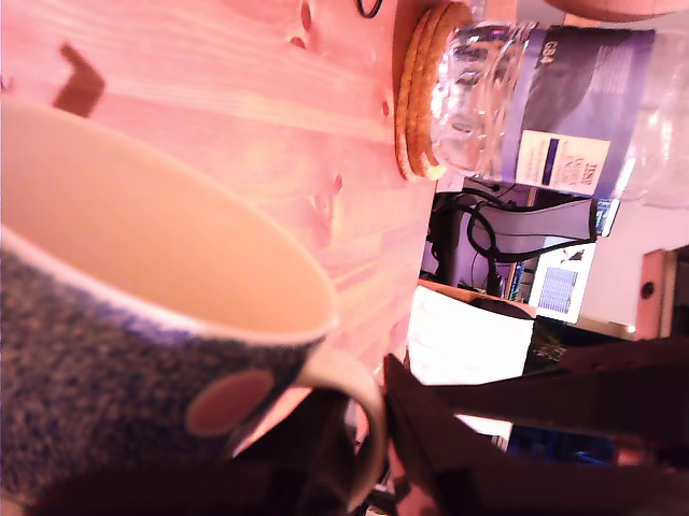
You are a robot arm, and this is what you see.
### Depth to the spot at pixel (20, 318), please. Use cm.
6.1 centimeters

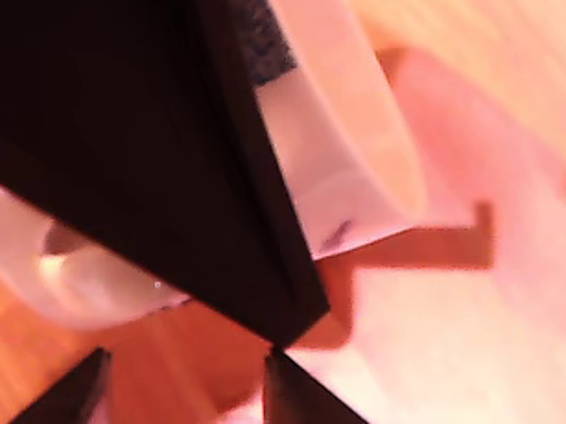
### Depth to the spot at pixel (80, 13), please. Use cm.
9.3 centimeters

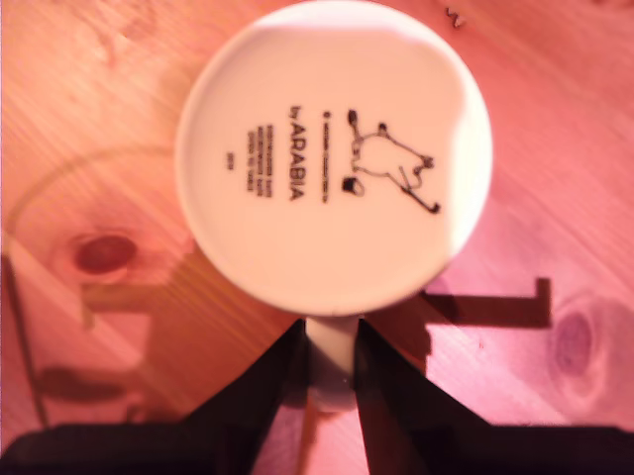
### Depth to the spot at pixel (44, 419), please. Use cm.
19.3 centimeters

